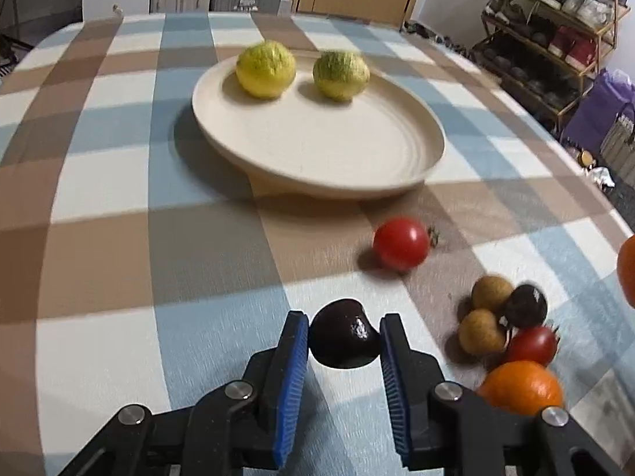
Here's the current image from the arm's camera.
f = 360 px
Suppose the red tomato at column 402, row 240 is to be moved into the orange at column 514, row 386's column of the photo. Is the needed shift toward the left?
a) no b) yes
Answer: a
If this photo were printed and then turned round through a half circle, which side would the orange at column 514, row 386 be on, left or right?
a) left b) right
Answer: a
